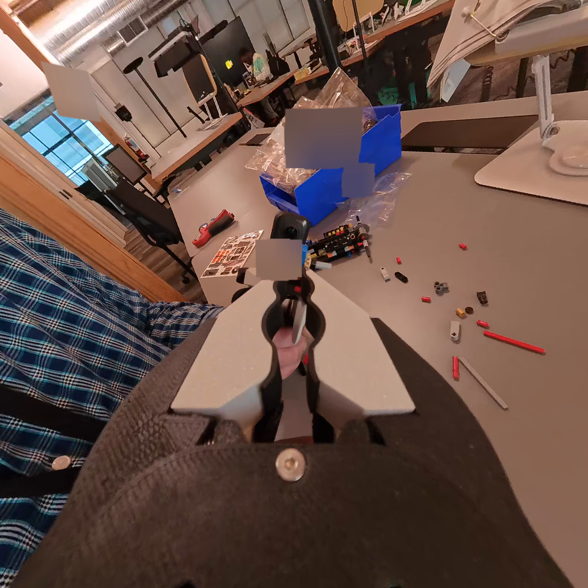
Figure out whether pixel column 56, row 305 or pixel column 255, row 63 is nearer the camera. pixel column 56, row 305
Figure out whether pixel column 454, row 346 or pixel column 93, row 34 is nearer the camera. pixel column 454, row 346
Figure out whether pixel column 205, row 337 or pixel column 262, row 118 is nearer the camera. pixel column 205, row 337
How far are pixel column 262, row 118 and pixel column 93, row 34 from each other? 11.5 ft
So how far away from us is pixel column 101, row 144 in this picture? 16.3 ft
